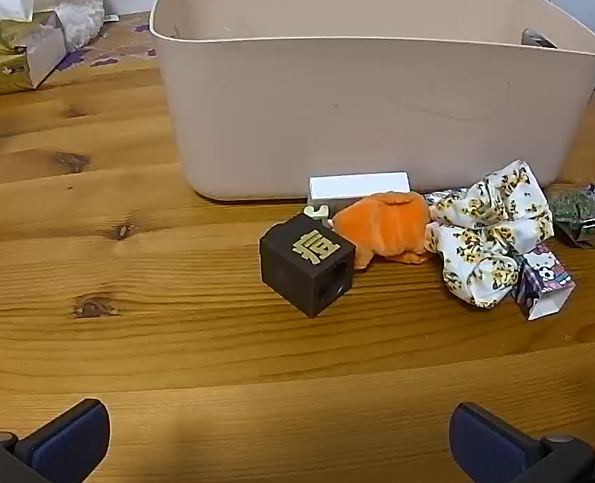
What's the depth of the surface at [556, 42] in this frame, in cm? 34.9 cm.
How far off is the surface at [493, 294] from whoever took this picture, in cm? 25.5 cm.
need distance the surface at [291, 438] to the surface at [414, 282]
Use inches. 4.6 in.
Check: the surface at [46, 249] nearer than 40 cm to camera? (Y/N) Y.
